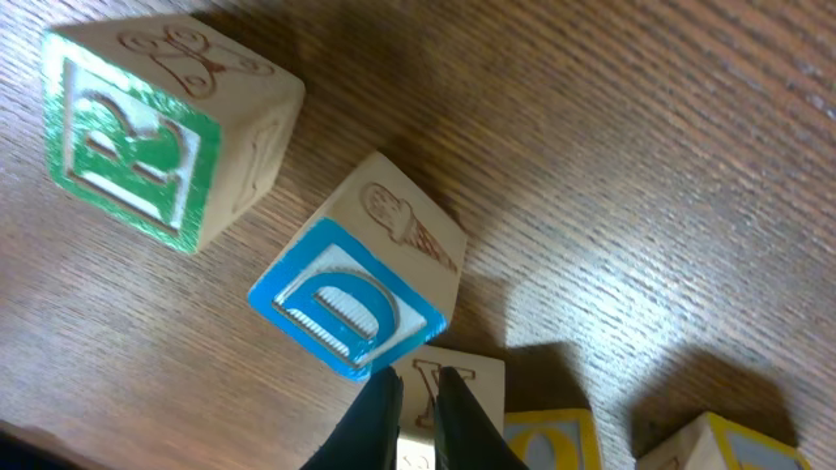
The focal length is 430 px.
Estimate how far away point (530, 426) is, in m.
0.122
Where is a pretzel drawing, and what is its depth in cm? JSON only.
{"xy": [192, 59], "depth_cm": 7.3}
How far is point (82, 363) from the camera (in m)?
0.165
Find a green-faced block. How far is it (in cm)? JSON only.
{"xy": [173, 106], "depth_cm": 6.4}
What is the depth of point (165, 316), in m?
0.140
